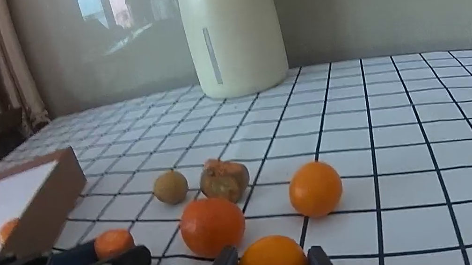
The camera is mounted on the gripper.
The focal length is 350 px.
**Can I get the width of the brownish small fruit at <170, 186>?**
2.8 centimetres

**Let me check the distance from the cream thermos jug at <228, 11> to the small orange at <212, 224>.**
32.0 centimetres

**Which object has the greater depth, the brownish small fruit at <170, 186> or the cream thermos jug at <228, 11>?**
The cream thermos jug

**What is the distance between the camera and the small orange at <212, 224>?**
19.9 centimetres

